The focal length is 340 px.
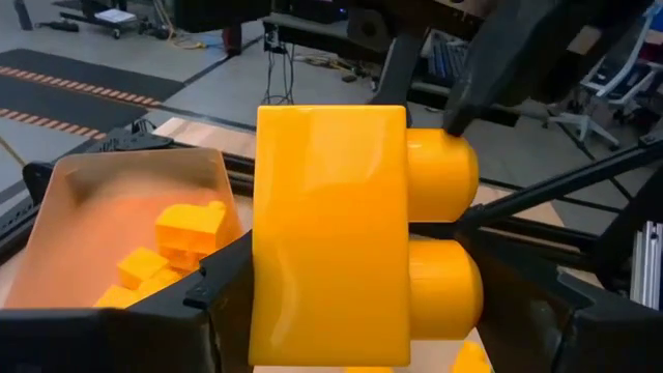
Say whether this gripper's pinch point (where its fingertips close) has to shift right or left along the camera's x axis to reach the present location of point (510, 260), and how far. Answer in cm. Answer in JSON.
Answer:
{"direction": "right", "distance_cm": 3.2}

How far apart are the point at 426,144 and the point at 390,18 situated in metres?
0.113

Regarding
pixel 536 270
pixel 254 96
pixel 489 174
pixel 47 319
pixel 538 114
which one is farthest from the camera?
pixel 254 96

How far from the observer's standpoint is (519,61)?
3.64 inches

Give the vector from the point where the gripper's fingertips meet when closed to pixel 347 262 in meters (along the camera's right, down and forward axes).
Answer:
(-0.007, -0.002, -0.029)

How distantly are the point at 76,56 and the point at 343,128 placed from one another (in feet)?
12.214

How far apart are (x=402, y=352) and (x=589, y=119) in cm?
402.6

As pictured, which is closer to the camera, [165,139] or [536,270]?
[536,270]

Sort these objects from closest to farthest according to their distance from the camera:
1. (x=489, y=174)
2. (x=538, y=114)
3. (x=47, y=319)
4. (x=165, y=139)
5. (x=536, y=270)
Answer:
(x=47, y=319), (x=536, y=270), (x=165, y=139), (x=538, y=114), (x=489, y=174)

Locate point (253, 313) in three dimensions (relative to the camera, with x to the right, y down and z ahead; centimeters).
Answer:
(-2.0, 3.0, 8.1)

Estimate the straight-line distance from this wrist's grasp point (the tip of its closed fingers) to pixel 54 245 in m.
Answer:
0.377

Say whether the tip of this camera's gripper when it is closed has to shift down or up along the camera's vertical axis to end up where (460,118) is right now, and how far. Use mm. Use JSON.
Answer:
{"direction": "up", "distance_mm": 37}

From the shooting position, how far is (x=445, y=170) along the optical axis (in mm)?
85

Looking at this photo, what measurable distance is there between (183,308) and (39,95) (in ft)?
9.891

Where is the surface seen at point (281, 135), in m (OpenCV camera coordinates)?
(-0.014, -0.014, 0.086)

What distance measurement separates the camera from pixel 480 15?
0.139m

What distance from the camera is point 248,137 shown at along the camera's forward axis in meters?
0.632

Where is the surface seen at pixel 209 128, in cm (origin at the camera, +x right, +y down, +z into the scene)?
(-23.5, -11.5, 63.5)

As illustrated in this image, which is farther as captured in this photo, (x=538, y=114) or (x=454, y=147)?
(x=538, y=114)

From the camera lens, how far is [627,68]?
2903 millimetres

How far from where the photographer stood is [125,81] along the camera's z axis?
263.2cm

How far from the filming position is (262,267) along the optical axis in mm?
83

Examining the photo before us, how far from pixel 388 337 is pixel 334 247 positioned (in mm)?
24

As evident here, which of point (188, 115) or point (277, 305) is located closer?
point (277, 305)

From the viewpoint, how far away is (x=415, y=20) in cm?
15.7

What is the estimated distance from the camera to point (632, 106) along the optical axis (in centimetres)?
323.5
